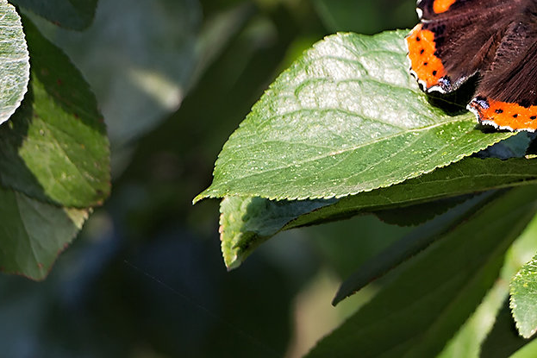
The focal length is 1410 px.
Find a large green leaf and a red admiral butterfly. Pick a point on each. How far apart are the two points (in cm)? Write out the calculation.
Large green leaf: pixel (343, 125), depth ≈ 21.3 cm
Red admiral butterfly: pixel (536, 38), depth ≈ 24.1 cm
Offset across the image ≈ 3.5 cm
Depth offset = 24.1 − 21.3 = 2.8 cm
Distance = √(offset across the image² + depth offset²) = √(3.5² + 2.8²) = 4.5 cm
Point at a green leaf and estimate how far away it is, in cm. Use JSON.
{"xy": [413, 191], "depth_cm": 20.9}
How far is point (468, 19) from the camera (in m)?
0.253
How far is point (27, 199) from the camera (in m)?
0.223
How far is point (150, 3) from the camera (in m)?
0.309
